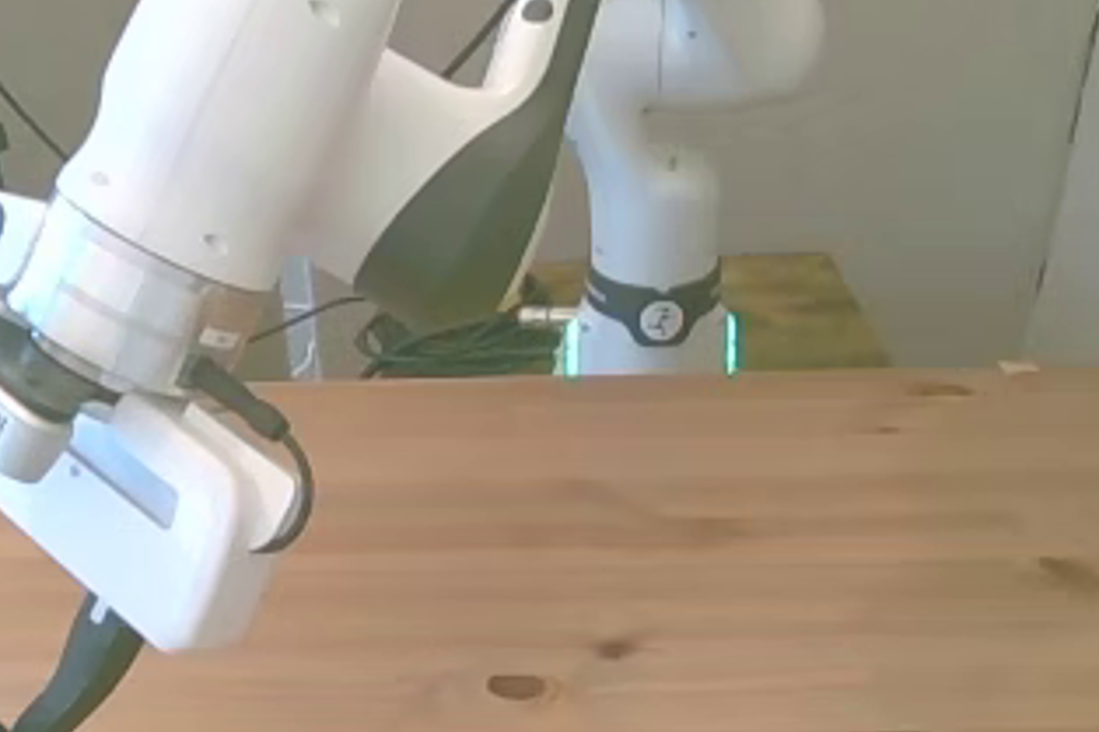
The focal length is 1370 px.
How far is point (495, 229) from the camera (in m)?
0.548
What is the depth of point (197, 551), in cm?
48.1
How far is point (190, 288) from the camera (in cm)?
47.9
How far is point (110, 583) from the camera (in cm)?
50.1
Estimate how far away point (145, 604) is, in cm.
49.3
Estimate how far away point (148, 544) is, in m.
0.492
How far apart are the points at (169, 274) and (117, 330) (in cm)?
2.7
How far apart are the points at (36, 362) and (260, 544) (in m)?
0.106
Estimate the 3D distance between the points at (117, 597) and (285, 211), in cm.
15.3
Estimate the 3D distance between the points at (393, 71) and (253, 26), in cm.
11.2
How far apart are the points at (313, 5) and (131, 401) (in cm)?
15.3
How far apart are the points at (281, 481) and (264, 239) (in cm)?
8.8
